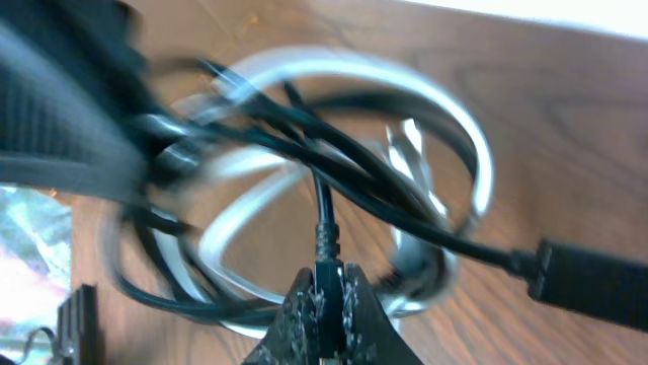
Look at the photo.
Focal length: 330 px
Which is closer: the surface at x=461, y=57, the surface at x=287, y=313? the surface at x=287, y=313
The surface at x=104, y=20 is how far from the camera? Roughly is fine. about 0.11 m
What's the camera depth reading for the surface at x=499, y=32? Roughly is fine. about 0.41 m
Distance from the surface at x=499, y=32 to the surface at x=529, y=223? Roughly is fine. about 0.26 m
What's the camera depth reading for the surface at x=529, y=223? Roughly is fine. about 0.29 m
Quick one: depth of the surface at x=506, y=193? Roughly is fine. about 0.31 m
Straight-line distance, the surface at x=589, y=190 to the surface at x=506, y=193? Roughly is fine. about 0.06 m
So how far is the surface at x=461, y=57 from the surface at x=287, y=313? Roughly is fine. about 0.45 m
